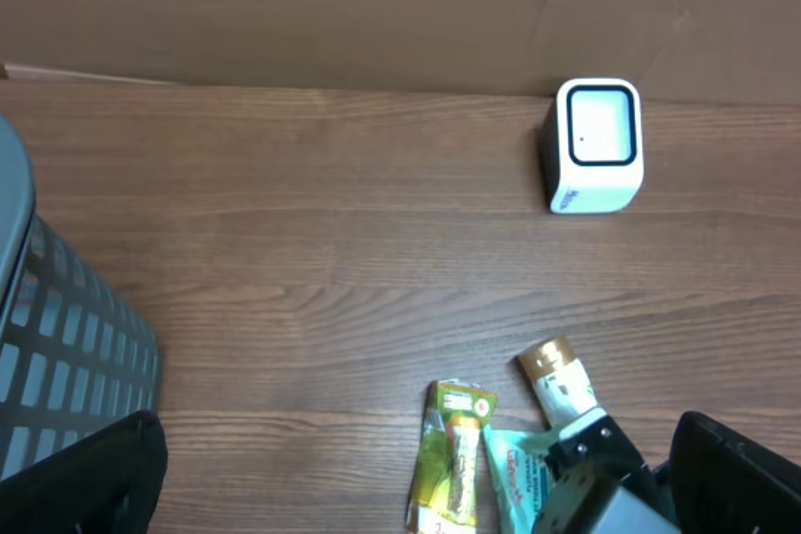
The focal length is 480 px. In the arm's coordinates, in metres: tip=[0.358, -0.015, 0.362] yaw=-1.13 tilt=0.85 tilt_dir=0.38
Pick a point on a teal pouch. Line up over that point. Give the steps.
Teal pouch: pixel (509, 478)
Where the gripper would land: (377, 459)
Gap right in the image ≈ 0.113 m
Gap up in the image ≈ -0.014 m
Image right, in the arm's axes = (cos(yaw), sin(yaw)) = (cos(-1.13), sin(-1.13)) = (0.427, -0.904)
Image up, in the arm's axes = (-sin(yaw), cos(yaw)) = (0.904, 0.427)
Move = gap right × image right + gap up × image up = 0.113 × (0.427, -0.904) + (-0.014) × (0.904, 0.427) = (0.036, -0.108) m
Target = tip + move = (0.358, -0.015) + (0.036, -0.108) = (0.394, -0.123) m
Length of the move = √(0.036² + (-0.108)²) = 0.114 m
Lined up before the move (within 0.02 m)? 0.114 ≥ 0.02, so no
